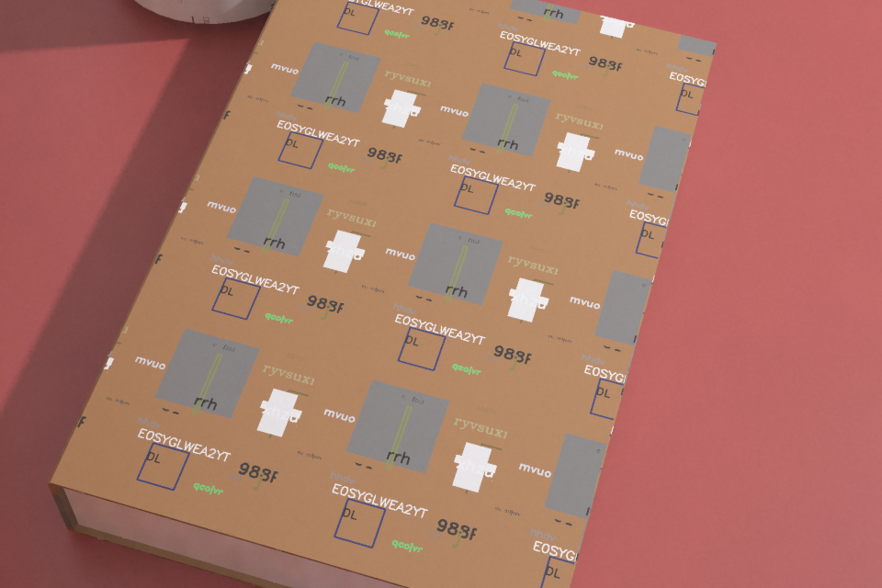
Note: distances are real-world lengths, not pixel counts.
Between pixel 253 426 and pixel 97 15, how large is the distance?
17.9 cm

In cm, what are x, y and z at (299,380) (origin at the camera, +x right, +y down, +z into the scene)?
(-3.7, 2.3, 41.6)

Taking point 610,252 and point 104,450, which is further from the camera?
point 610,252

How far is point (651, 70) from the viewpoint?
474 millimetres

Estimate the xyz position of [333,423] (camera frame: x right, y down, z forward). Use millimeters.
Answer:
(-28, 33, 410)

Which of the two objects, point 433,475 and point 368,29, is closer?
point 433,475

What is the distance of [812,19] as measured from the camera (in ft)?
1.724

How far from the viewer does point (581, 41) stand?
0.479 m

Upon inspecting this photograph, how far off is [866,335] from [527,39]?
5.19 inches

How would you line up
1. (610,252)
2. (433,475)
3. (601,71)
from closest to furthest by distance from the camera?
(433,475) < (610,252) < (601,71)

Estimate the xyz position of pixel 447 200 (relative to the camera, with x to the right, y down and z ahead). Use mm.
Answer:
(2, -26, 447)

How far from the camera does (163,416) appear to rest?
16.13 inches

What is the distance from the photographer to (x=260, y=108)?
0.463m

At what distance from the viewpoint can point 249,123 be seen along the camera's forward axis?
46.0 cm

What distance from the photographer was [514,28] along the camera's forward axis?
48.1cm

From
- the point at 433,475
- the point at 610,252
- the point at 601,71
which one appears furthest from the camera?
the point at 601,71

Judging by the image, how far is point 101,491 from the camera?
0.398 metres

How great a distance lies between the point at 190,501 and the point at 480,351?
0.084 m

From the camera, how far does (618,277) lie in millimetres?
435

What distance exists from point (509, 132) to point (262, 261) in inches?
3.22

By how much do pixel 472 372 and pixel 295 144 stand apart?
8.9 cm

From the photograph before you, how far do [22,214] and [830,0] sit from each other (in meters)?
0.269
